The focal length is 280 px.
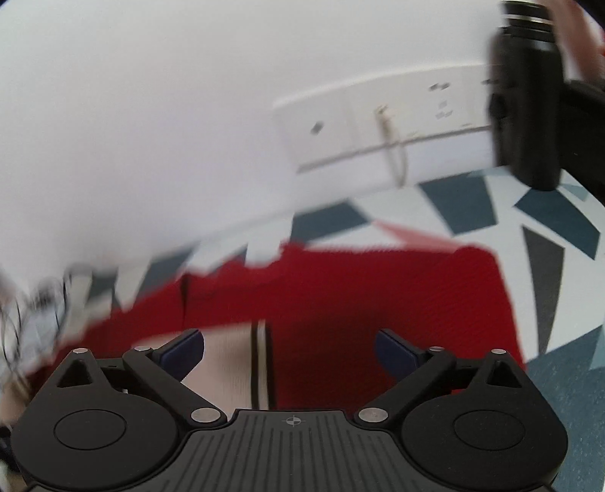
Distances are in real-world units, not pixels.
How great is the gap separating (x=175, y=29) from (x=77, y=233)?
40.4cm

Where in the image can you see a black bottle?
[528,94]

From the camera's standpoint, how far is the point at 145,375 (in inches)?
2.65

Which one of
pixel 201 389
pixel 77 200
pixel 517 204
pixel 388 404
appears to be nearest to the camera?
pixel 388 404

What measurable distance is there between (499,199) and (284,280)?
0.917 ft

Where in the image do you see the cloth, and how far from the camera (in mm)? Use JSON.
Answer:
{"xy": [392, 290], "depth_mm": 232}

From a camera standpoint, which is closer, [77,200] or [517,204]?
[517,204]

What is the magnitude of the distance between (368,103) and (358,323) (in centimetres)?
25.3

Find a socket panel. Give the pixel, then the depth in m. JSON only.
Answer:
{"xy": [383, 124], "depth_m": 0.325}

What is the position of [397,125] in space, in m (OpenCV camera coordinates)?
(0.121, -0.152, 0.325)

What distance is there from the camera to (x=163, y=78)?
0.279 metres

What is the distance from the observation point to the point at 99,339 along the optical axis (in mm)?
293

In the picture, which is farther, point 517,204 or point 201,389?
point 517,204

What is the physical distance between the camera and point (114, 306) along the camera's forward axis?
0.392 meters

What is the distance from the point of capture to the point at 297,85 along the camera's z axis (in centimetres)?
29.8

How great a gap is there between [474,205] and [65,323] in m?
0.732

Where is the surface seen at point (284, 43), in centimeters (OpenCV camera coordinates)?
(-1.7, -23.1, 26.6)

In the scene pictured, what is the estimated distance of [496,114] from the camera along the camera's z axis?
29.2cm

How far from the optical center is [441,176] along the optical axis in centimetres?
36.4

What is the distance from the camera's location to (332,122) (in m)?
0.325
